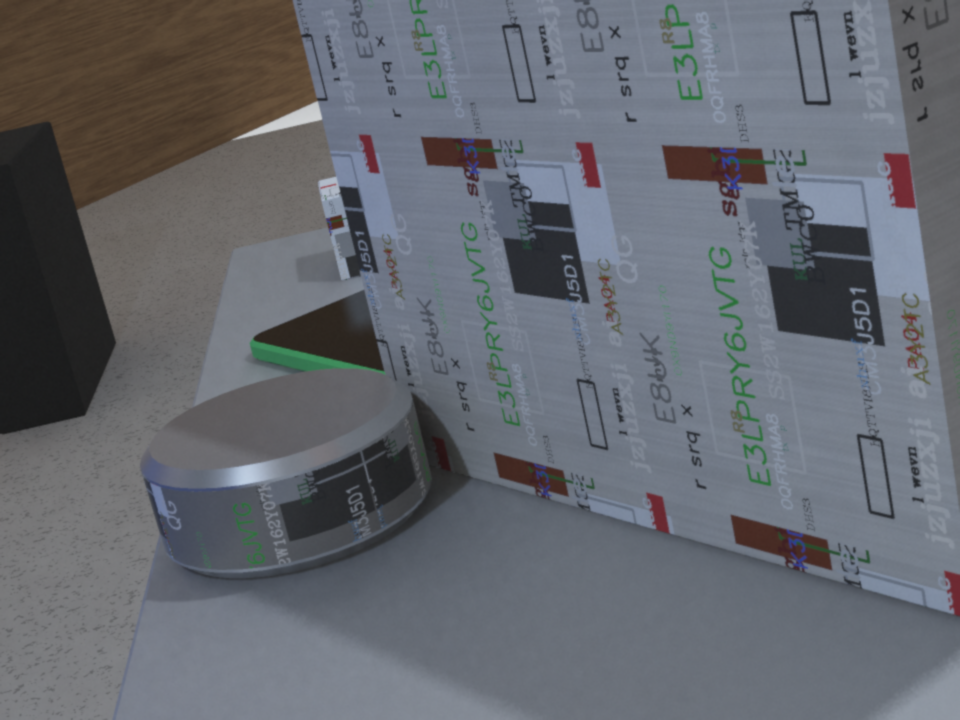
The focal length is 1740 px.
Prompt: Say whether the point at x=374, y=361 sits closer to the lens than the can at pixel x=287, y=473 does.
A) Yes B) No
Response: B

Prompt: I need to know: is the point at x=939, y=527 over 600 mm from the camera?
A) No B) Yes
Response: A

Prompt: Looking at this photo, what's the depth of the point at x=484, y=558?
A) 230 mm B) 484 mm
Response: B

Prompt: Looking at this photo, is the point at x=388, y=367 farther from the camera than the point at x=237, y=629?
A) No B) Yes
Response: B

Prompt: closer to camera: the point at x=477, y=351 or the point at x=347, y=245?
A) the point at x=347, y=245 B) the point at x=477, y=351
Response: B

